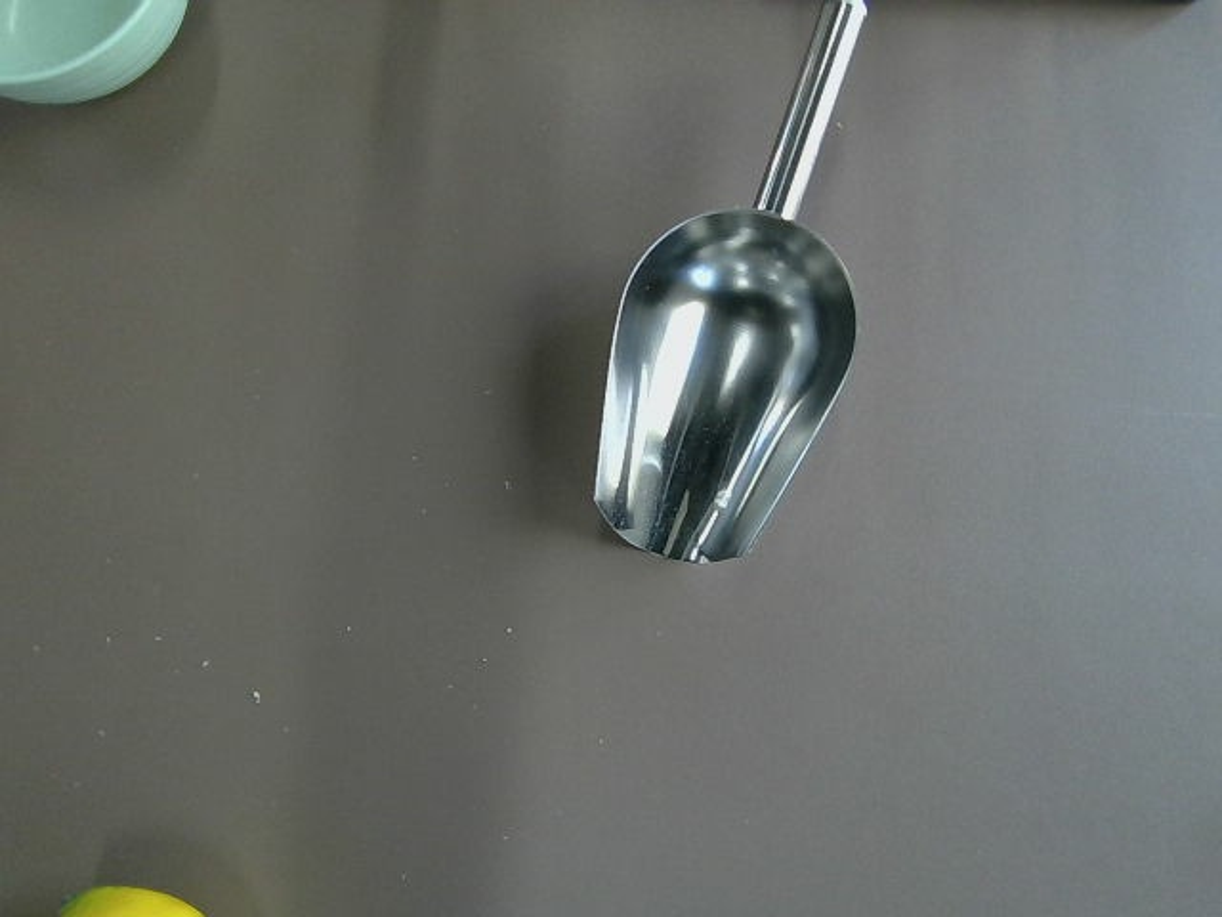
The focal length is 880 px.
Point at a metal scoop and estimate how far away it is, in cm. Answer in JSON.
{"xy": [732, 352], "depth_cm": 37.7}
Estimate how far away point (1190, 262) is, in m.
0.40
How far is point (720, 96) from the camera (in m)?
0.41
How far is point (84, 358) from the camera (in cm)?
40.4
